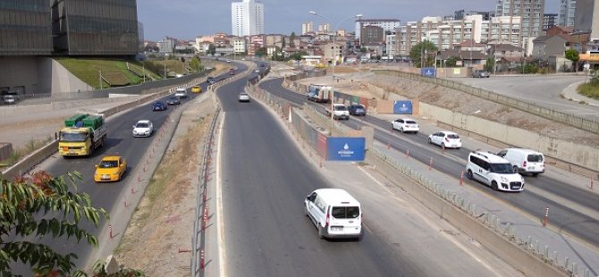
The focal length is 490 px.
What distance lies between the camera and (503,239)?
16.5 metres

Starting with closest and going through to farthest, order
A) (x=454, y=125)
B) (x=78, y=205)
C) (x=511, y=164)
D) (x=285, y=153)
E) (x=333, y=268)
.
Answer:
(x=78, y=205) < (x=333, y=268) < (x=511, y=164) < (x=285, y=153) < (x=454, y=125)

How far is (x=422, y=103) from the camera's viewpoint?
6003cm

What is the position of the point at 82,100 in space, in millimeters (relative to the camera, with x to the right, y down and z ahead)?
(-31174, -5464, 70938)

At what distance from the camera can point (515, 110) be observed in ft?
164

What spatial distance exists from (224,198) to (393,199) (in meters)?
8.15

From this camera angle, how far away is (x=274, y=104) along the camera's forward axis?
209ft

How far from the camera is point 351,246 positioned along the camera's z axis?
58.2 feet

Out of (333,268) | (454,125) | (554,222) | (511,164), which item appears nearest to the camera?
(333,268)

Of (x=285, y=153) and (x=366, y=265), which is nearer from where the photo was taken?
(x=366, y=265)

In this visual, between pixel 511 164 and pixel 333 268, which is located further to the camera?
pixel 511 164

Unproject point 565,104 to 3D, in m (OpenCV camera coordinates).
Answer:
(30.23, -3.81, 56.06)

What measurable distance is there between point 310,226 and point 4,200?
1536 cm

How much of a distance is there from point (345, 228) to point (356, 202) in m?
1.02

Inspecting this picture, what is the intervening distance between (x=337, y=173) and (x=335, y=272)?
14.1m

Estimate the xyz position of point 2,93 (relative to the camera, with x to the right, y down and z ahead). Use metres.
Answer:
(-45.27, -6.88, 75.12)

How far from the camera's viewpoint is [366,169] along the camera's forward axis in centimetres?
3081

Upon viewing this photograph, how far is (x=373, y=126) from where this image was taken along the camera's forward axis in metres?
52.2

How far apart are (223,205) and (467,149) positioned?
24.9 m

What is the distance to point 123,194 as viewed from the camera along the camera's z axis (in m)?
28.8

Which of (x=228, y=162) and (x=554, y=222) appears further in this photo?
(x=228, y=162)

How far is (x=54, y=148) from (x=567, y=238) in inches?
1454

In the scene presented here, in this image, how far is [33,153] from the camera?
119ft
